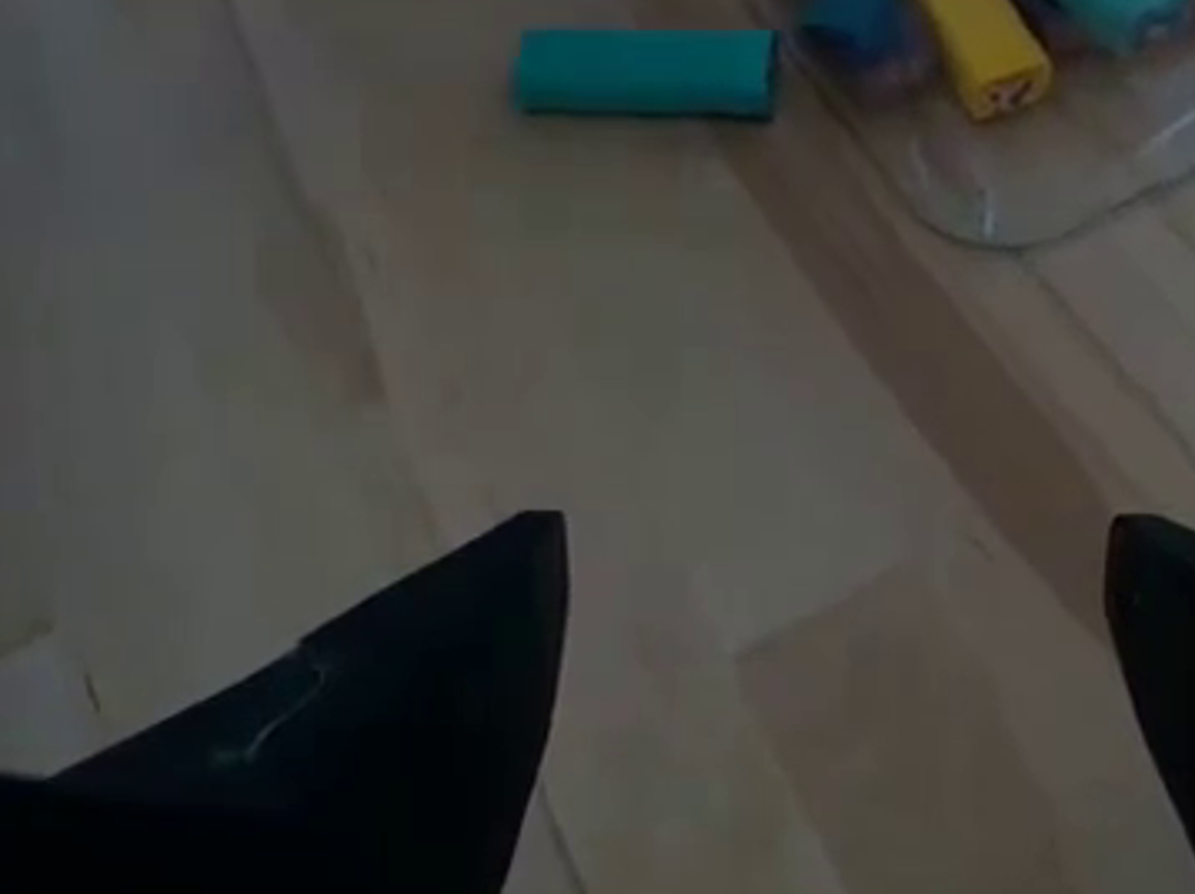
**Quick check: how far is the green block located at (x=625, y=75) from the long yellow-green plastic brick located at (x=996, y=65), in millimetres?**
about 104 mm

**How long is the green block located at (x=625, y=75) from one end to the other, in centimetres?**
about 7.6 cm

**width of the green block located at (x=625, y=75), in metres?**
about 0.025 m

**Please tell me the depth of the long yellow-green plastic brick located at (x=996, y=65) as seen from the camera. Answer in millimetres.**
about 292 mm

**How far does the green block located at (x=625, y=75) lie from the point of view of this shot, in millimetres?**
about 310 mm

